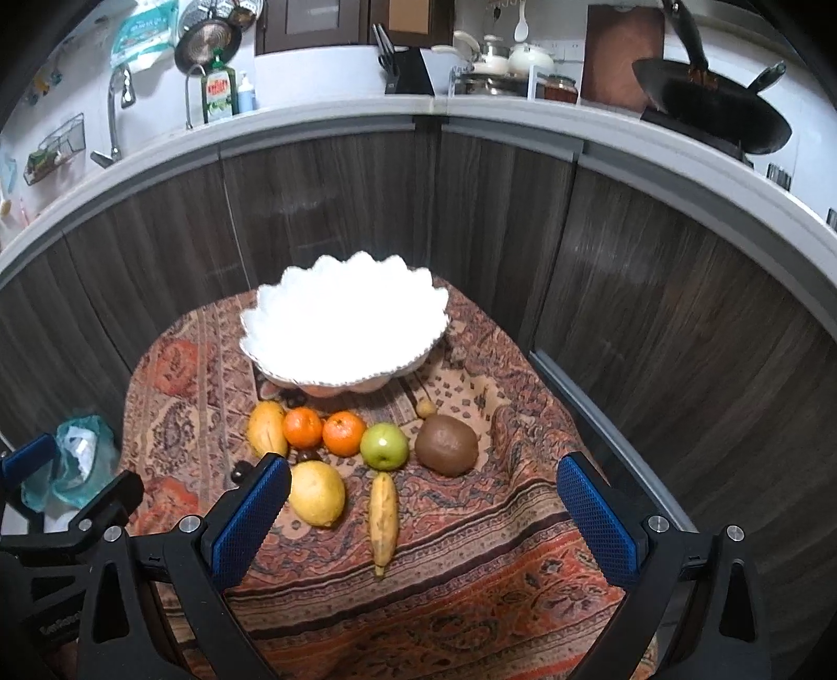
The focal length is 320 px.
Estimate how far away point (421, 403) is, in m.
0.364
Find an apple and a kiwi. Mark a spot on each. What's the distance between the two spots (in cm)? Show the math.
Apple: at (385, 447), depth ≈ 29.8 cm
Kiwi: at (445, 442), depth ≈ 29.8 cm
Offset across the image ≈ 5.8 cm
Depth offset = 29.8 - 29.8 = 0.0 cm
Total distance = sqrt(offset across the image^2 + depth offset^2) = sqrt(5.8^2 + 0.0^2) = 5.8 cm
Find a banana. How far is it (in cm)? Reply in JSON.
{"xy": [385, 497], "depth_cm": 27.3}
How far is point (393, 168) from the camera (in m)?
0.599
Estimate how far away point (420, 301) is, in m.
0.473
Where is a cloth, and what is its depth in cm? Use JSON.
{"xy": [492, 586], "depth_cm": 23.2}
